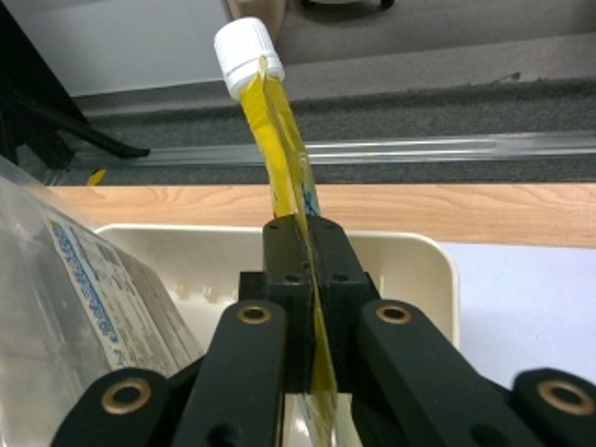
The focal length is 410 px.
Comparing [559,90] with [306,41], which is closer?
[559,90]

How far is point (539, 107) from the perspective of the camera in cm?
116.0

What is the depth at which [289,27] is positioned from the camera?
164.5 centimetres

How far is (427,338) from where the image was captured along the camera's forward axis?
6.8cm

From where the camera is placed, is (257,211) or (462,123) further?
(462,123)

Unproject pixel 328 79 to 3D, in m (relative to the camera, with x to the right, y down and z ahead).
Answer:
(0.103, -0.499, 1.409)

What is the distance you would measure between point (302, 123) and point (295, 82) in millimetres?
216

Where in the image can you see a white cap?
(243, 54)

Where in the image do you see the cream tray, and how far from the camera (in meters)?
(419, 270), 0.227 meters

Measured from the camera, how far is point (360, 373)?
7.7 centimetres

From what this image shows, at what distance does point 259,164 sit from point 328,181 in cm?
24.4

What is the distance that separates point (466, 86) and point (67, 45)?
4.349 feet

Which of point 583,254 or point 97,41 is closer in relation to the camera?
point 583,254

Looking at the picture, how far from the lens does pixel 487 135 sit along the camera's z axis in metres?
1.145

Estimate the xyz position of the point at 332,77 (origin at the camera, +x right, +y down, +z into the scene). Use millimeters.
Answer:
(115, -505, 1408)

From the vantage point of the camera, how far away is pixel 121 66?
1.401 meters

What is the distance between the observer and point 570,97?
1155mm

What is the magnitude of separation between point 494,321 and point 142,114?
1541mm

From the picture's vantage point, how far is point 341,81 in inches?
54.75
